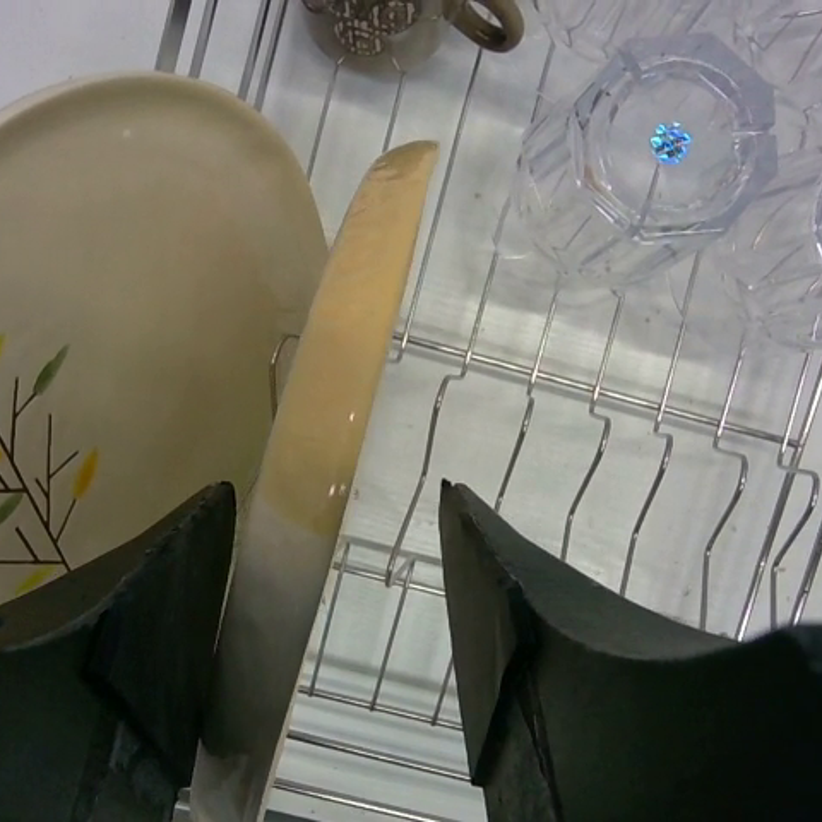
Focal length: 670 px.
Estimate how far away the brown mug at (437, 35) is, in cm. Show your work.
Physical span: about 8.6 cm
Edge pixels: (312, 35), (521, 35)
Apparent span = 521 - 312 = 209 px
Distance from the camera = focal length * physical span / apparent span = 670 * 8.6 / 209 = 27.6 cm
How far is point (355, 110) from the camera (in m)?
0.31
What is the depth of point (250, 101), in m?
0.31
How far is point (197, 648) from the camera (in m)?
0.11
